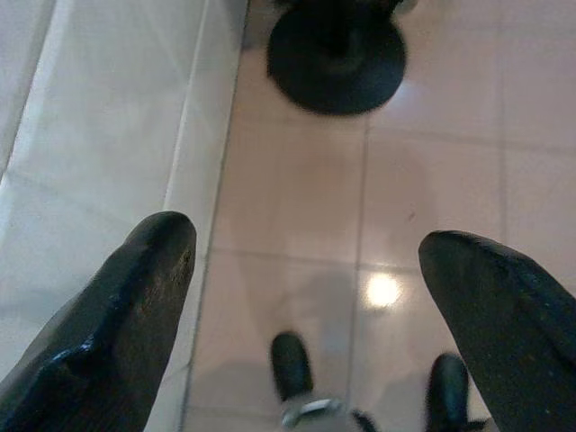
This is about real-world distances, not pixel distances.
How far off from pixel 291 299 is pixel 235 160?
0.939 ft

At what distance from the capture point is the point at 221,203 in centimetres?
70.1

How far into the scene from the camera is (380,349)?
0.648 metres

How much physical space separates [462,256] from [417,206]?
2.140 ft

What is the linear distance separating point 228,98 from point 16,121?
521mm

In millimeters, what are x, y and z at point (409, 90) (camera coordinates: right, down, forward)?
(248, -262, 760)

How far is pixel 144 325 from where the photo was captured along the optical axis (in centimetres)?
6.7

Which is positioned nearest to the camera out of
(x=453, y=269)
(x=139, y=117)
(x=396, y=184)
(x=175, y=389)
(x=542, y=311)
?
(x=542, y=311)

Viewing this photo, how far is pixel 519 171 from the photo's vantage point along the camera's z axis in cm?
72.8

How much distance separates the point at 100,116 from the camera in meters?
0.288

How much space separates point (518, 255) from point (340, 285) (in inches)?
24.01

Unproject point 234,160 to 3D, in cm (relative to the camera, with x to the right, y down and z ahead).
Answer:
(-11.0, -10.8, 71.8)

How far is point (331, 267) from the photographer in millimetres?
678

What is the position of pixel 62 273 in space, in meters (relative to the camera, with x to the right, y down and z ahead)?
(-0.170, 0.042, 0.271)

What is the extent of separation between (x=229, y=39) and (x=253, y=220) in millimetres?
338

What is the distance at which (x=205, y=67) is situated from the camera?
52.8cm

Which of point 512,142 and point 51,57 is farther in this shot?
point 512,142

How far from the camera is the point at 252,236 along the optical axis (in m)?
0.690

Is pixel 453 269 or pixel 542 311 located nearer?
pixel 542 311

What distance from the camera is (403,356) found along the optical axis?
64.4 cm

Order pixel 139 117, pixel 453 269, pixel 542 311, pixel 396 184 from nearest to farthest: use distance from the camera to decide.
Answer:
pixel 542 311 < pixel 453 269 < pixel 139 117 < pixel 396 184

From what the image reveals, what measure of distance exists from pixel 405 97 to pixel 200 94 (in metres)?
0.444

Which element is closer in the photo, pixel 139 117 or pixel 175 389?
pixel 139 117
